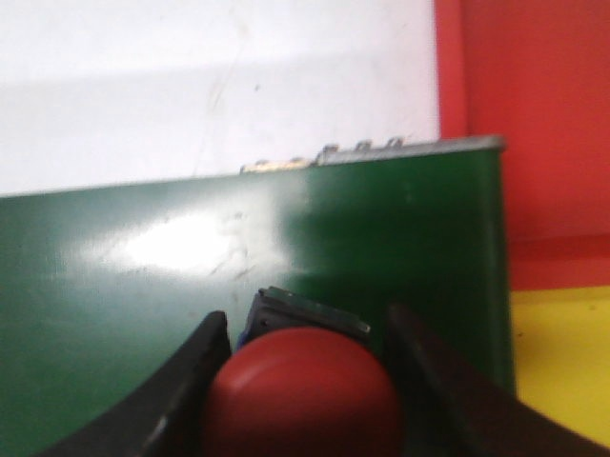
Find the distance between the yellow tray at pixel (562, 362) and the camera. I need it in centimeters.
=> roughly 25 cm
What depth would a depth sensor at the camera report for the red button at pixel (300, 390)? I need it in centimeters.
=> roughly 8 cm
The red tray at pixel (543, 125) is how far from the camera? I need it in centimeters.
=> roughly 26 cm
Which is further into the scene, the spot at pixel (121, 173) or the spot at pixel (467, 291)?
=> the spot at pixel (121, 173)
